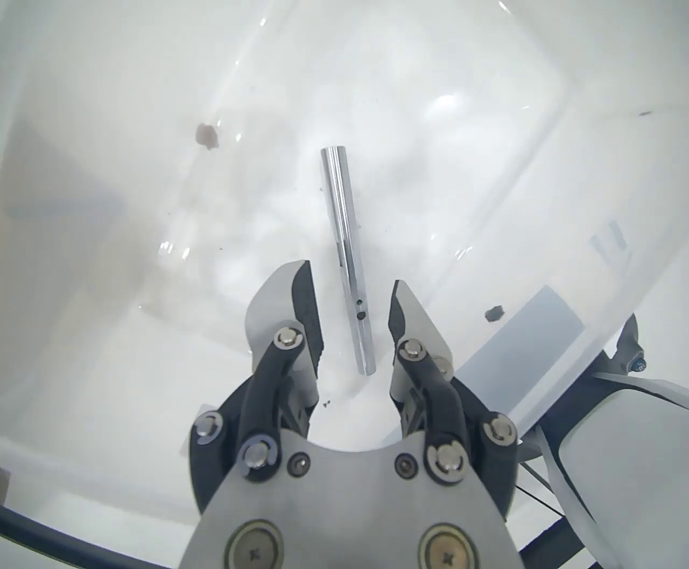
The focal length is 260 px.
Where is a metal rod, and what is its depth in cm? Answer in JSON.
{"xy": [346, 253], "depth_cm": 17.6}
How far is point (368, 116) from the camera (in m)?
0.151
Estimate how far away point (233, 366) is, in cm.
19.5
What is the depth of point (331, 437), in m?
0.230
